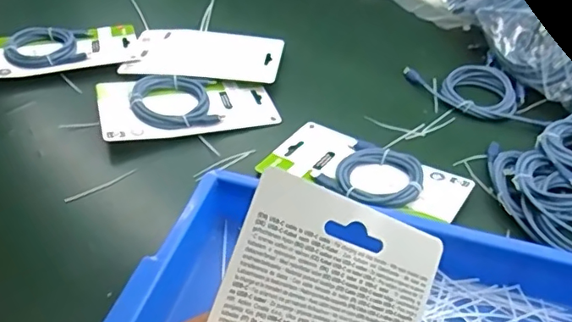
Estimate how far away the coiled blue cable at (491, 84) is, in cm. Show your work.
Edge pixels: (403, 71), (550, 123)
Real size ≈ 17.6 cm
Apparent size = √((550 - 403)² + (123 - 71)²) = 156 px
Focal length ≈ 530 px
Depth = focal length · real size / apparent size = 530 · 17.6 / 156 = 59.8 cm
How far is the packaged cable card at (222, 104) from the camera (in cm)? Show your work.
Edge pixels: (98, 112), (273, 103)
Real size ≈ 18.6 cm
Apparent size = √((273 - 98)² + (112 - 103)²) = 175 px
Depth = focal length · real size / apparent size = 530 · 18.6 / 175 = 56.3 cm
